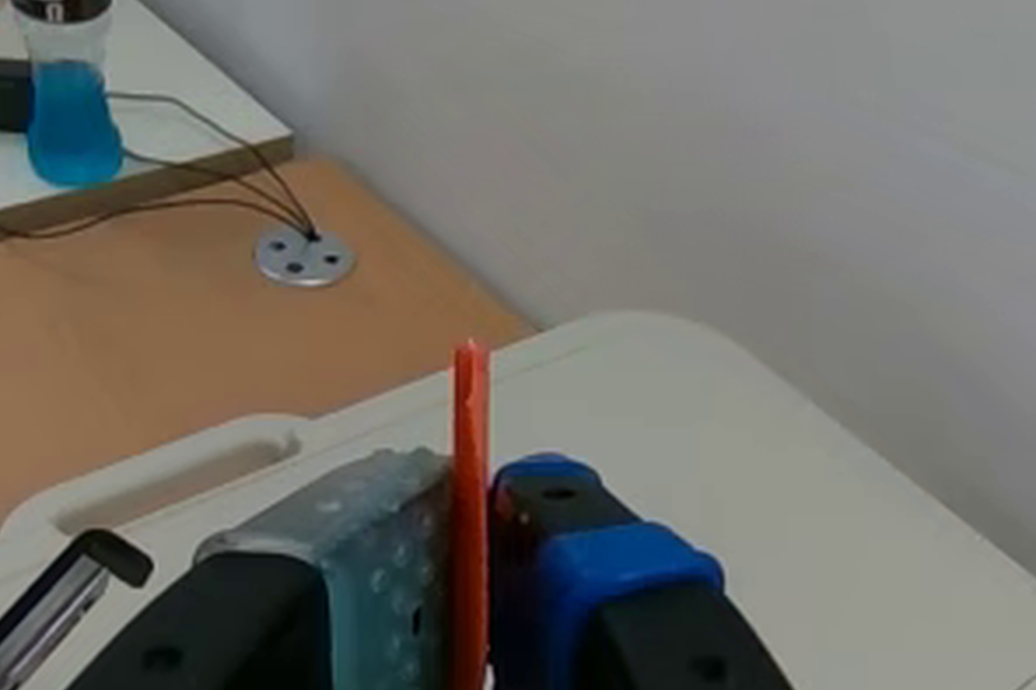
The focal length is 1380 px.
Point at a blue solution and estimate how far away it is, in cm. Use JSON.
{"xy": [71, 131], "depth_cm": 101.6}
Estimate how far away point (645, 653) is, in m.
0.093
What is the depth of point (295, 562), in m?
0.100
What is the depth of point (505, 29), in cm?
90.9
